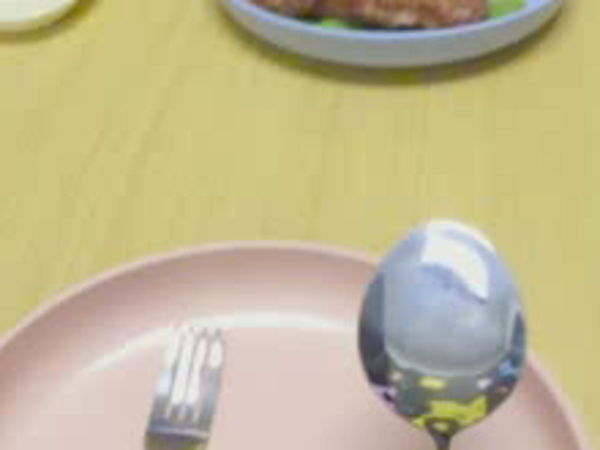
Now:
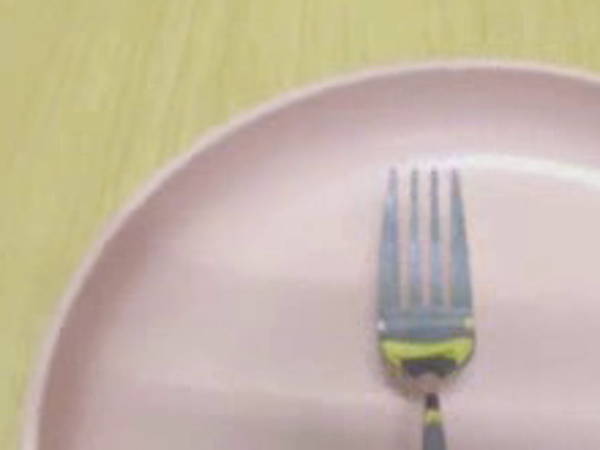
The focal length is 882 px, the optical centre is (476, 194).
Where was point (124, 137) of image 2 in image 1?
[35, 293]
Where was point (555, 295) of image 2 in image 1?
[312, 424]
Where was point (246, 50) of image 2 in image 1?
[132, 228]
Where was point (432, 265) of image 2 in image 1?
[219, 398]
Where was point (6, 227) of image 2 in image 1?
out of view
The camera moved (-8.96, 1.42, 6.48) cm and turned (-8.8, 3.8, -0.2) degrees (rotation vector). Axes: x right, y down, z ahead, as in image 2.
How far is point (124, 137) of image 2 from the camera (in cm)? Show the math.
Match in image 1: (35, 293)
Lens distortion: too large to triangulate
Depth ~ 22.6 cm
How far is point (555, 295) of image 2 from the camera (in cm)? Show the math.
Match in image 1: (312, 424)
Lens distortion: too large to triangulate
Depth ~ 21.0 cm
